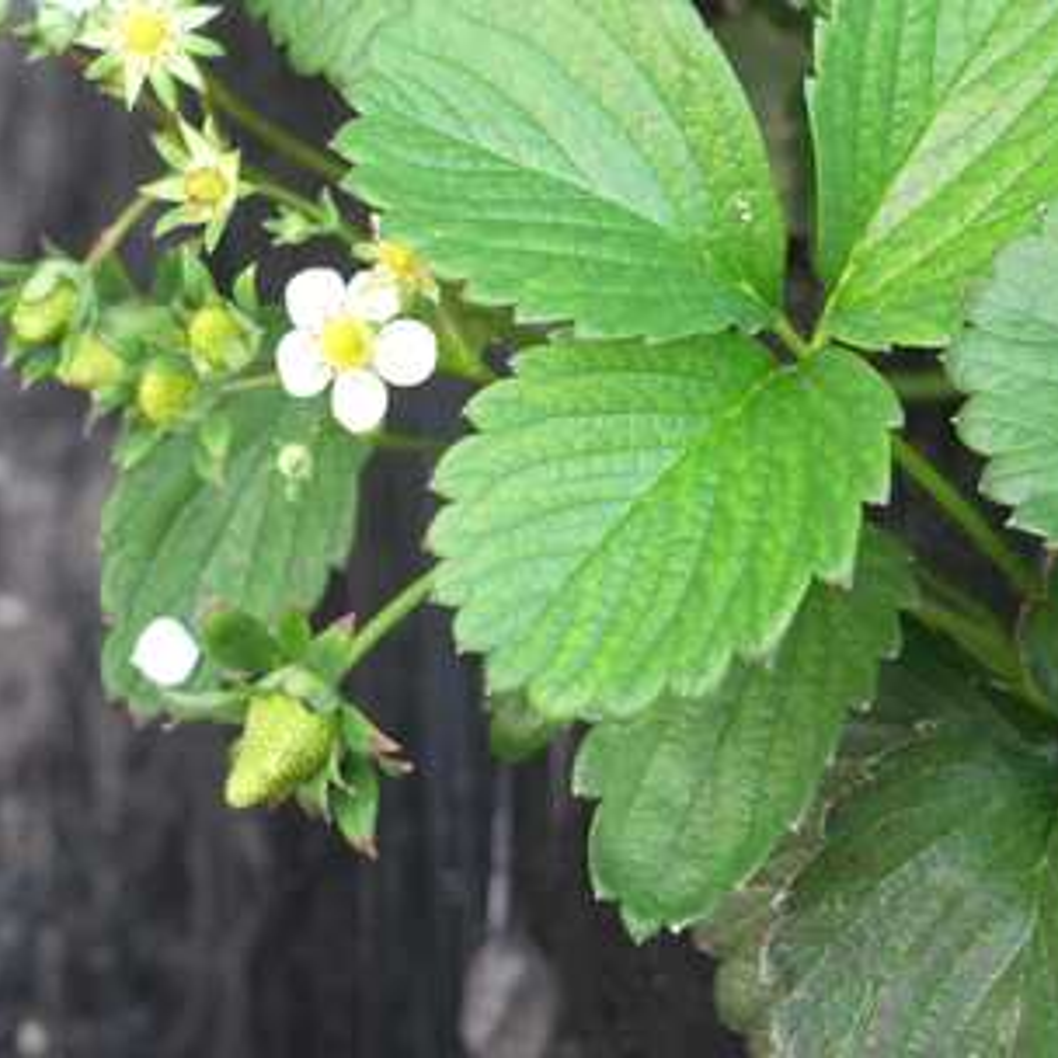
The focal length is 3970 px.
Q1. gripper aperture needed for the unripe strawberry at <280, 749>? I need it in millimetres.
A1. 14 mm

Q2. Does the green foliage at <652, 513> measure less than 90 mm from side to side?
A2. yep

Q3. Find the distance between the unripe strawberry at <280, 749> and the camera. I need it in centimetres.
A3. 58.9 cm

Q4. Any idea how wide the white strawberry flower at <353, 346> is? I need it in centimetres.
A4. 2.4 cm

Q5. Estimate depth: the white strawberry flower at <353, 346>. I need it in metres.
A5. 0.612 m

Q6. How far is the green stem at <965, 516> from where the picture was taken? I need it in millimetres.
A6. 619 mm

